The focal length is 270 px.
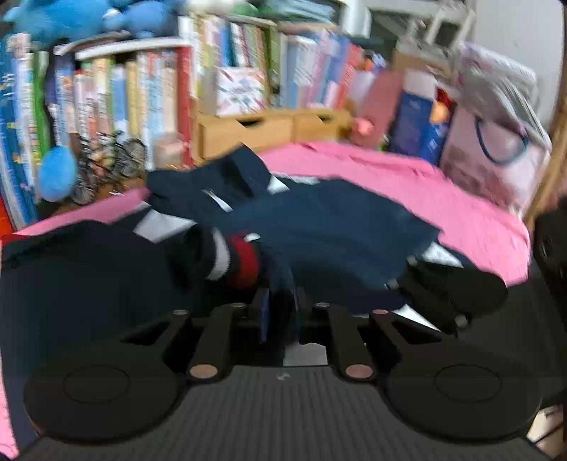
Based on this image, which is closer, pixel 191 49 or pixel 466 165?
pixel 191 49

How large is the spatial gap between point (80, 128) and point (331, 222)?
407mm

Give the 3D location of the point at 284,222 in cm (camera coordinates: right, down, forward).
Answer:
(0.1, -0.9, 29.8)

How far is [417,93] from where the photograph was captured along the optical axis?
0.525m

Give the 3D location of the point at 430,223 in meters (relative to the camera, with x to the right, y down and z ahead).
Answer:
(0.201, -0.010, 0.326)

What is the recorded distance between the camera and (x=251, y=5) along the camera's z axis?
1.496 feet

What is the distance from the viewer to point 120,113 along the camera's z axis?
0.360 m

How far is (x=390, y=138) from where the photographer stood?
639mm

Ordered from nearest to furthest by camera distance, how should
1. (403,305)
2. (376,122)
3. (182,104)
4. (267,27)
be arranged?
(403,305) < (182,104) < (267,27) < (376,122)

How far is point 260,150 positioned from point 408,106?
1.274ft

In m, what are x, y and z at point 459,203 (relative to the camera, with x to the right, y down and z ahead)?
(0.393, -0.059, 0.497)

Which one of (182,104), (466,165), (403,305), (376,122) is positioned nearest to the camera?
(403,305)

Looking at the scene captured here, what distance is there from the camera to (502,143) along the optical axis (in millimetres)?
434

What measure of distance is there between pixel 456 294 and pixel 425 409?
124 millimetres

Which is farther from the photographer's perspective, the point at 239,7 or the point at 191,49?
the point at 239,7

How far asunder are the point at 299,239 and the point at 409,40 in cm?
76.0

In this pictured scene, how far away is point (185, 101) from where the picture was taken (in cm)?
40.5

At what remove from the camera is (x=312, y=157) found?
1.873 feet

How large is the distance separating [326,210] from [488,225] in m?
0.398

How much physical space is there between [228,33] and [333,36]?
309 mm

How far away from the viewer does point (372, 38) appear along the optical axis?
63.3 cm

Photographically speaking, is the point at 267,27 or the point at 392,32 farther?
the point at 392,32

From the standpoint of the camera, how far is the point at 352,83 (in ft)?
2.246
